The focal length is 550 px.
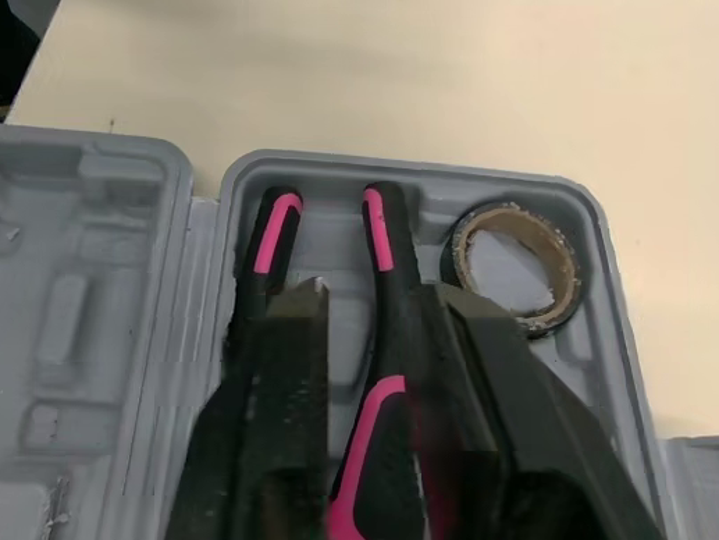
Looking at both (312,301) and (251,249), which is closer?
(312,301)

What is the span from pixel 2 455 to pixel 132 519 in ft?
0.141

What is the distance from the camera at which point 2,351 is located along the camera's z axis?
14.3cm

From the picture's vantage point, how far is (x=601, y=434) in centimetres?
6.3

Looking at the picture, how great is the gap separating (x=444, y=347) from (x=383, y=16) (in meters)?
0.202

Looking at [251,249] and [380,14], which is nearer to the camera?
[251,249]

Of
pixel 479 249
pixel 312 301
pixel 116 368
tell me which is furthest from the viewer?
pixel 479 249

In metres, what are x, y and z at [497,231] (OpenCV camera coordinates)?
(0.044, -0.012, 0.176)

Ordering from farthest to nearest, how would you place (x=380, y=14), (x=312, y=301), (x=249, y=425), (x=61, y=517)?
(x=380, y=14)
(x=61, y=517)
(x=312, y=301)
(x=249, y=425)

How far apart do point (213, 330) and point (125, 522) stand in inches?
1.89

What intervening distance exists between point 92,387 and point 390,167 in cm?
10.6

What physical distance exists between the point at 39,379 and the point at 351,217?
4.00 inches

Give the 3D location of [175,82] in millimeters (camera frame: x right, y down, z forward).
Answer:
(-70, -71, 202)

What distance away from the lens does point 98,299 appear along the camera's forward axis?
15.3 centimetres

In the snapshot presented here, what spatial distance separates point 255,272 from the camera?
149 millimetres

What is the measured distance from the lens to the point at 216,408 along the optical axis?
65 mm

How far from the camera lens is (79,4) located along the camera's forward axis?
0.680 feet

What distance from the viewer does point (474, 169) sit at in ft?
0.568

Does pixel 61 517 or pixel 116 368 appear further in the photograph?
pixel 116 368

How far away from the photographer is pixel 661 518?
0.137 metres

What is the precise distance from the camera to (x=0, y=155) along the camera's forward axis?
15.4 centimetres

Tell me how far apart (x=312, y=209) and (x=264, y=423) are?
12.0 centimetres

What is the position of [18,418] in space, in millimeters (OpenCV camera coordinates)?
(-89, 39, 138)
